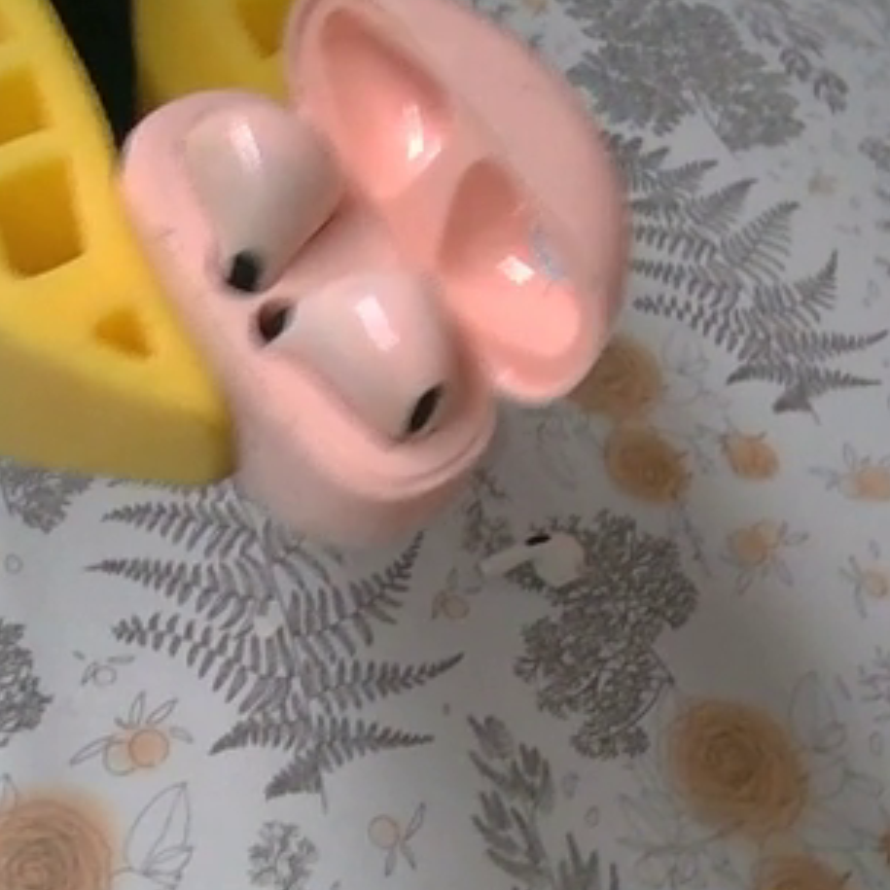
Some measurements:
Can you tell how far the white earbud seen at (264, 173) is from the camera?
about 0.104m
Find the true width of the white earbud seen at (264, 173).
about 0.013m
